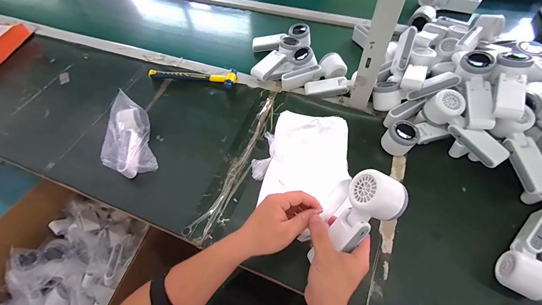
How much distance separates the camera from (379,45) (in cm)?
46.0

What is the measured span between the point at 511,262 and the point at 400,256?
155mm

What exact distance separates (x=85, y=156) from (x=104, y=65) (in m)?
0.322

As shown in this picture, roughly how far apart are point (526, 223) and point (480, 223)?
0.079m

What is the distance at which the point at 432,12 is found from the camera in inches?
28.28

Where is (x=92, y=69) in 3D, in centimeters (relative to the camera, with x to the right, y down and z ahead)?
(-54.0, -25.1, 77.1)

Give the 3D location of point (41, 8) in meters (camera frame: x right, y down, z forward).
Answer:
(-1.012, -0.634, 1.125)

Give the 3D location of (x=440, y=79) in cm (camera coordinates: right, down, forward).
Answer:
(35.2, -15.0, 53.0)

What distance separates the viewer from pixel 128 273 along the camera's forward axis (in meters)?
0.609

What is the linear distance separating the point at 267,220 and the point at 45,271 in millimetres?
739

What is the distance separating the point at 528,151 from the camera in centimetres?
45.5

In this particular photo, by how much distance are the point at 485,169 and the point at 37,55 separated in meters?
1.283

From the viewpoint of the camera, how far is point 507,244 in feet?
1.436

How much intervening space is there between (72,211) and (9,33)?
1.994 ft

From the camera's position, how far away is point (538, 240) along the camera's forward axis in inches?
16.00

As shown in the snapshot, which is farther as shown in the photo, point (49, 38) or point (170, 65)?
point (49, 38)

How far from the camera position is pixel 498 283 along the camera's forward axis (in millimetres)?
412

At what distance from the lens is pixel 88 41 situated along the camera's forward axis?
33.12 inches

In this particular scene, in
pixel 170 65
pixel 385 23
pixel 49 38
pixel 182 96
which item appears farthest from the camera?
pixel 49 38

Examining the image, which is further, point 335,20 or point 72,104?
point 335,20

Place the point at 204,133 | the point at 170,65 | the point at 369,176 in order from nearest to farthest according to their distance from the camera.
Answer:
1. the point at 369,176
2. the point at 204,133
3. the point at 170,65

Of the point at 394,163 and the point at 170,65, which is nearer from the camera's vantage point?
the point at 394,163

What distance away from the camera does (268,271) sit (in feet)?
1.831
